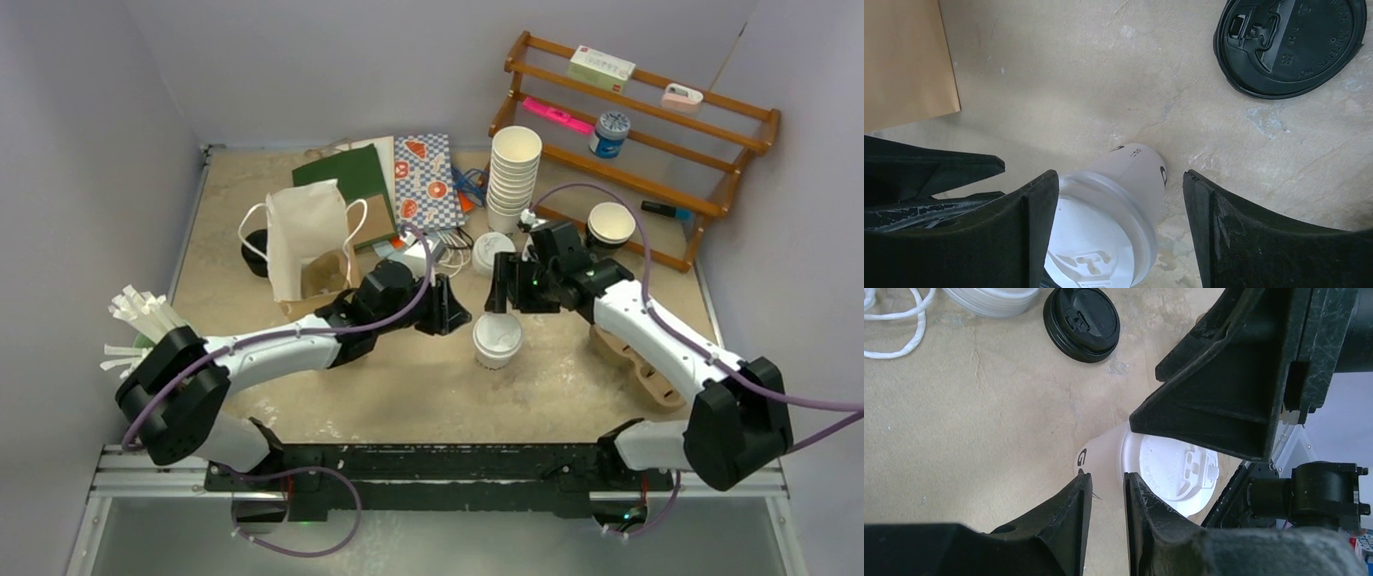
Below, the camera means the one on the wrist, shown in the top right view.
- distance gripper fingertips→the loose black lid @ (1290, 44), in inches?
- Approximately 5.6 inches.
